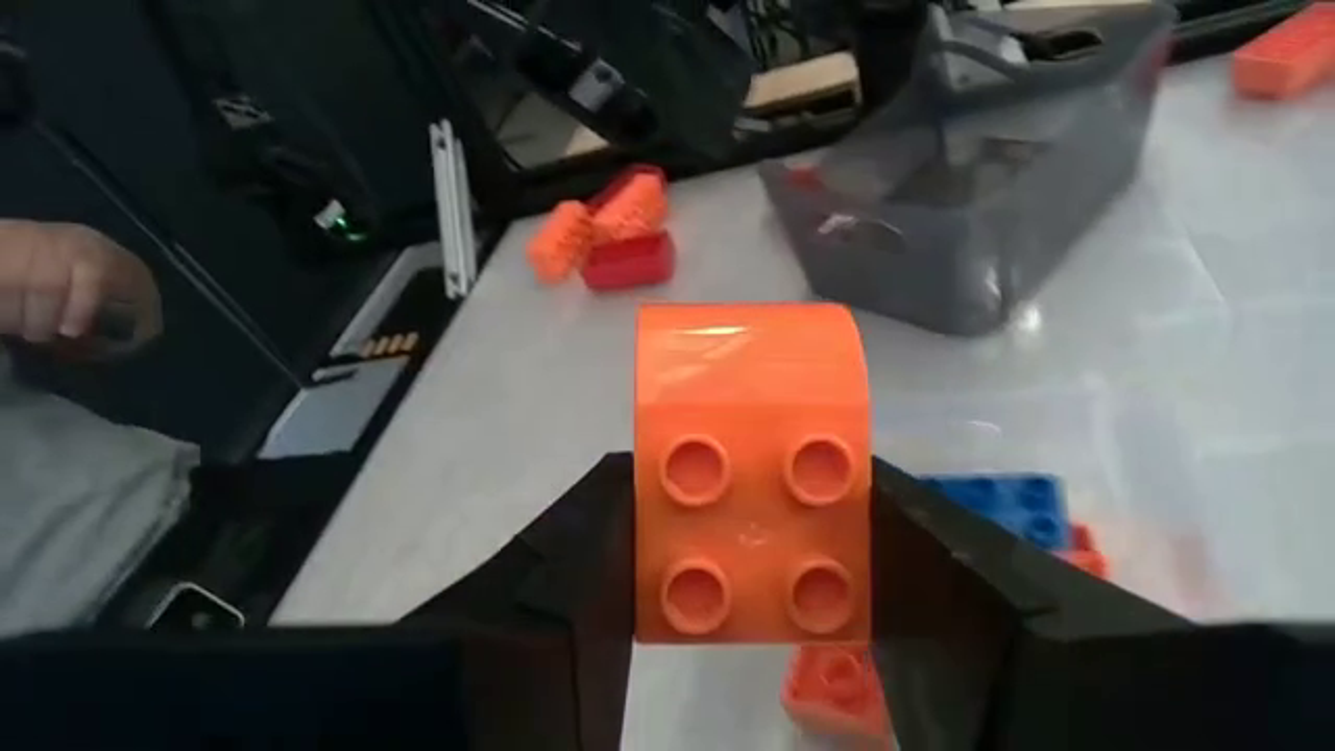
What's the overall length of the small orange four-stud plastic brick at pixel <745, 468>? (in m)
I'd guess 0.049 m.
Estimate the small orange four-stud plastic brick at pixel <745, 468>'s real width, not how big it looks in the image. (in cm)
Close to 3.2 cm.
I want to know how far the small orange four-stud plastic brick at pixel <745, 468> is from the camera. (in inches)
It's about 3.6 in away.
